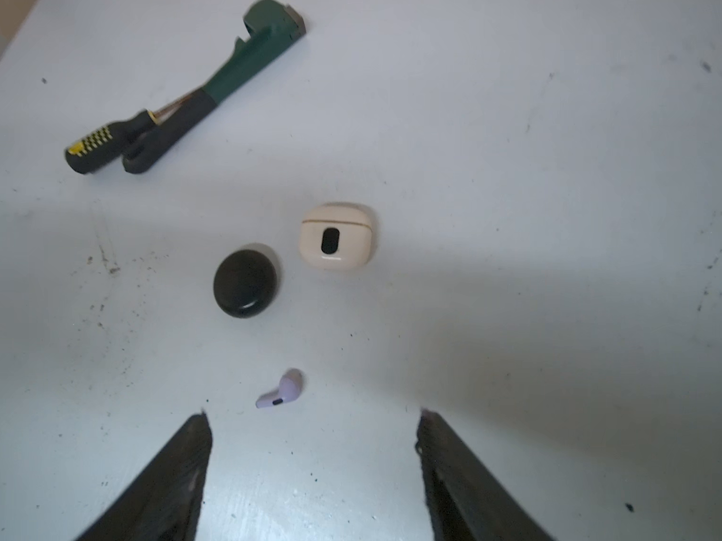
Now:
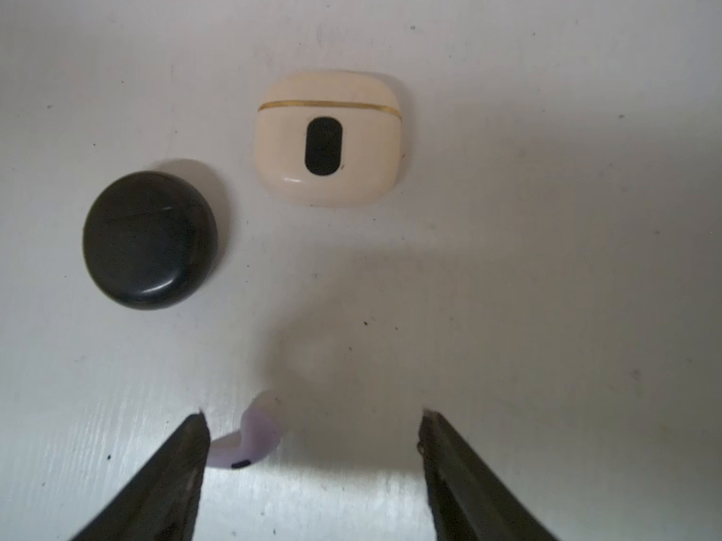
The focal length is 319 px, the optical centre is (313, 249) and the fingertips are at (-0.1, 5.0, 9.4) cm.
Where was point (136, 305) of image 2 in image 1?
[234, 315]
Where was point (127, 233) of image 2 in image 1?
[235, 277]
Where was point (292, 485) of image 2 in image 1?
[305, 422]
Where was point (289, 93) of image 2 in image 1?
[317, 216]
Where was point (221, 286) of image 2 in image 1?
[276, 310]
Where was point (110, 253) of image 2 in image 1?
[225, 287]
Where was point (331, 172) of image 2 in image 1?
[333, 253]
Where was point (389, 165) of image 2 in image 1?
[363, 251]
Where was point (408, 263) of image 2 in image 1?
[376, 304]
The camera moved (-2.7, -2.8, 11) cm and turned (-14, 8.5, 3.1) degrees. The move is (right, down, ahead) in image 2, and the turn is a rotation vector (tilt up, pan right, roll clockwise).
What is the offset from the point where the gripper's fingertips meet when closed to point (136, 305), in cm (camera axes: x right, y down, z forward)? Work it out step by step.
Same point in image 1: (234, 315)
Lens distortion: small, but non-square pixels can throw off triangulation
Estimated depth ≈ 11.7 cm
Right of the camera ≈ -6.5 cm
Down from the camera ≈ 1.9 cm
Offset = (right, down, depth) - fingertips = (-6.5, 1.9, 11.7) - (-0.1, 5.0, 9.4) = (-6.4, -3.1, 2.3) cm
Would closing now pinch that exact spot? no
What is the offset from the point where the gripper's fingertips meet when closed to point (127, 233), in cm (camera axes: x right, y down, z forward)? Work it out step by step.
Same point in image 1: (235, 277)
Lens distortion: small
With the camera's turn undone = (235, 277) rotated by (14, -8.5, -3.1) degrees = (181, 204)
Parallax in x = 181 - 127 = 54 px
Pixels from centre = 181 - 313 = -132 px
Depth = (focal length × move right - pixels from centre × move ahead) / parallax = (319 × (-2.7) - (-132) × 11) / 54 = (-861.3 - (-1452)) / 54 = 590.7 / 54 = 10.9 cm
Right of the camera = (x - centre x) × depth / focal length = (127 - 313) × 10.9 / 319 = -6.4 cm
Down from the camera = (y - centre y) × depth / focal length = (233 - 249) × 10.9 / 319 = -0.5 cm
Offset = (right, down, depth) - fingertips = (-6.4, -0.5, 10.9) - (-0.1, 5.0, 9.4) = (-6.3, -5.5, 1.5) cm
Would closing now pinch that exact spot? no
